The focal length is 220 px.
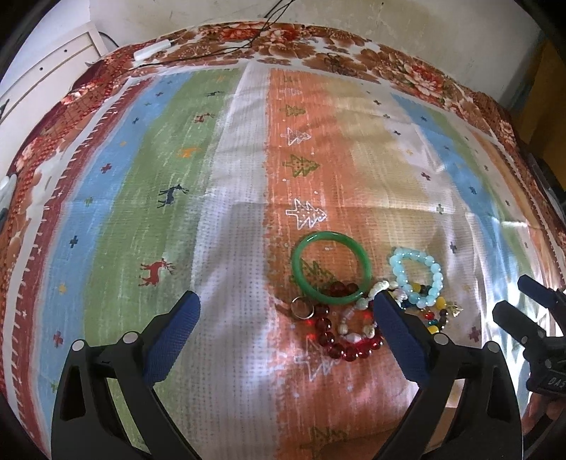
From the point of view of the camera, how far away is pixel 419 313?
17.6 cm

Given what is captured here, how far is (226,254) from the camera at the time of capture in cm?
18.2

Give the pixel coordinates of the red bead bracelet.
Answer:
[340,336]

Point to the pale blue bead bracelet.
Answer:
[417,276]

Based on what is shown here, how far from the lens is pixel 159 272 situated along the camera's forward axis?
0.163 metres

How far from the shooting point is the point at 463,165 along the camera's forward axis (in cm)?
32.3

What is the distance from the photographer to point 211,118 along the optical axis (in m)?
0.279

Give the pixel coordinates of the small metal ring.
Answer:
(302, 308)

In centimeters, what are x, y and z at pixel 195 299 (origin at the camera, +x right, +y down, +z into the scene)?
(-4.9, 3.5, 10.5)

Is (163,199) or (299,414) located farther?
(163,199)

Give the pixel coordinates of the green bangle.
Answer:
(331,267)

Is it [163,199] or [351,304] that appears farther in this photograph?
[163,199]

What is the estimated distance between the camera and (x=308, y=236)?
0.654 ft

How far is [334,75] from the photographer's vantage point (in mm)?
428

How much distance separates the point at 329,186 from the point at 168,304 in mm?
201

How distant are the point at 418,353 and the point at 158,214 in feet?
0.747

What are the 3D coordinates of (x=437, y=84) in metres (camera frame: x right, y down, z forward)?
(0.559, -0.556, 0.513)

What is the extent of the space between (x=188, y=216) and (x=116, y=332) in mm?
131

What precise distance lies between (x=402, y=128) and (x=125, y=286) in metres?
0.479

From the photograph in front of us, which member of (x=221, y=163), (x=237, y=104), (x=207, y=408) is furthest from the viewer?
(x=237, y=104)

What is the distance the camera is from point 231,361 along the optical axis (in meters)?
0.138
